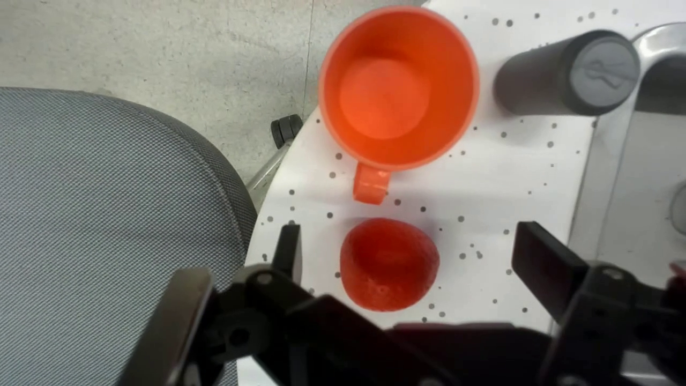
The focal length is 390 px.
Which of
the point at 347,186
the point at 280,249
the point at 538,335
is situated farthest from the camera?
the point at 347,186

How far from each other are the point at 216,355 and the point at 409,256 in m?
0.08

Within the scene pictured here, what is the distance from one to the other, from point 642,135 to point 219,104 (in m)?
0.62

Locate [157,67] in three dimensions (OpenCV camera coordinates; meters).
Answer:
(-0.324, -0.222, 0.690)

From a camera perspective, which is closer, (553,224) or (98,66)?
(553,224)

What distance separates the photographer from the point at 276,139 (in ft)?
2.19

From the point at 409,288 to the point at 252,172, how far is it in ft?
1.99

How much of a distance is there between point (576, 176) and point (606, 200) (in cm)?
1.8

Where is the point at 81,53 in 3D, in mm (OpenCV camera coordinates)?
(-453, -243, 684)

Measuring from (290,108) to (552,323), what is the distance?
58.7 cm

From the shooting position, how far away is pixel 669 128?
0.25 m

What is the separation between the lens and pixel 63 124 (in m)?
0.28

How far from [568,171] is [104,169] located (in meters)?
0.29

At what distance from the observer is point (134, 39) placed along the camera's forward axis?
0.68m

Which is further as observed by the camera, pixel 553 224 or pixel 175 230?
pixel 175 230

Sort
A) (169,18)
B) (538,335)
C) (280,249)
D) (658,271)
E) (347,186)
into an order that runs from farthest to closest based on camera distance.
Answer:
1. (169,18)
2. (658,271)
3. (347,186)
4. (280,249)
5. (538,335)

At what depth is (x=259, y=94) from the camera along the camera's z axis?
702mm

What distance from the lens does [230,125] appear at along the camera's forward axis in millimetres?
711

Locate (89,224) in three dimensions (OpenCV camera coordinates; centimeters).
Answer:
(-18.5, 2.3, 28.8)

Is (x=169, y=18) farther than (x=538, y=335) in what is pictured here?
Yes

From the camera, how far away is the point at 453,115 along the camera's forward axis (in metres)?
0.15

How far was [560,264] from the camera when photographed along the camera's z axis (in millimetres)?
128

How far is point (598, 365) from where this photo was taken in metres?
0.07
